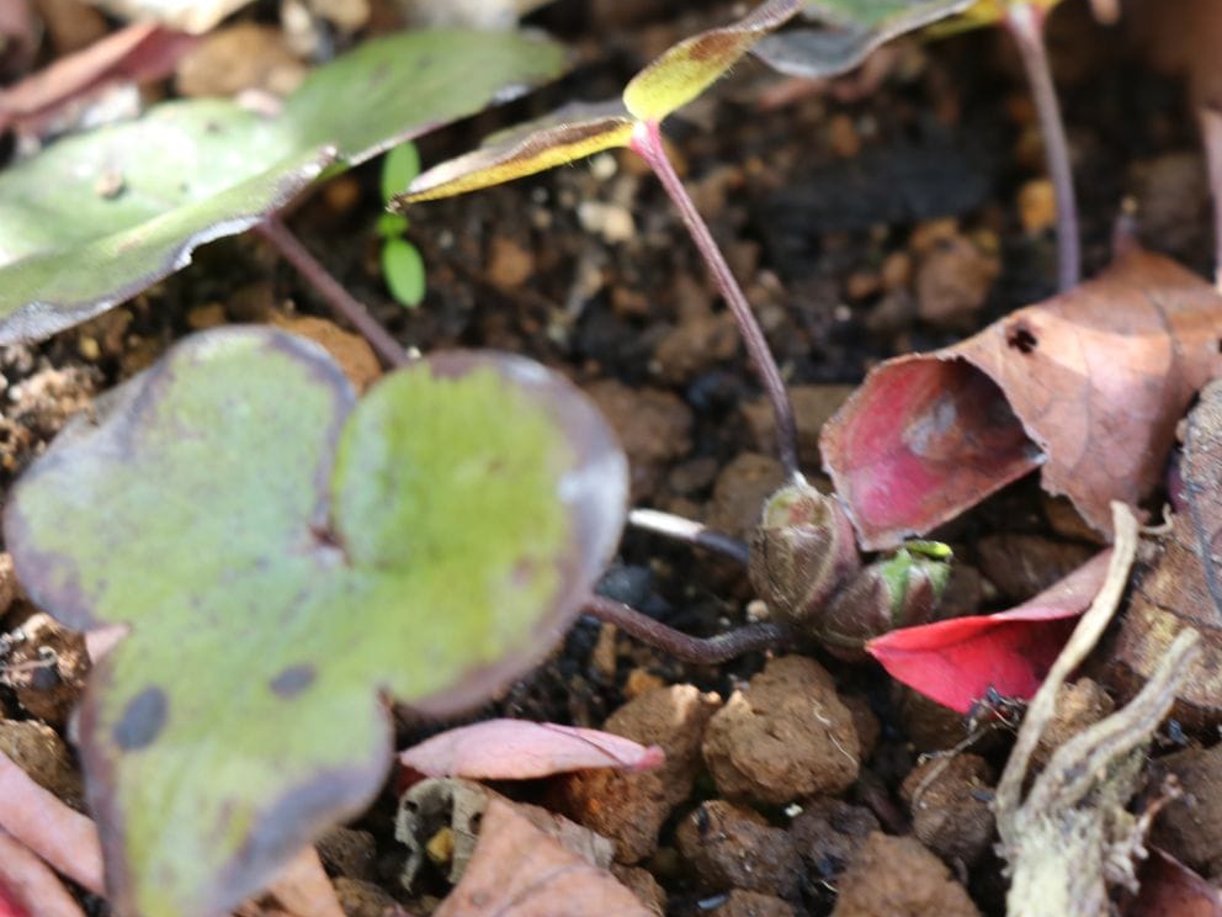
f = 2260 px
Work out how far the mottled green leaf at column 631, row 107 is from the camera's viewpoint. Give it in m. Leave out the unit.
0.155
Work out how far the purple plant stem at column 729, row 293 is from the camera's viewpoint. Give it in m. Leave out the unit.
0.163
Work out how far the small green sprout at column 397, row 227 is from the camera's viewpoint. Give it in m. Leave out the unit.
0.183
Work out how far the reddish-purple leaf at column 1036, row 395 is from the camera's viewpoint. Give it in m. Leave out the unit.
0.160
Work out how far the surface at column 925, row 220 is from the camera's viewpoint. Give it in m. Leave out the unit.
0.194
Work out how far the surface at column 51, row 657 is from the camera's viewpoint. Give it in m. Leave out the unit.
0.155
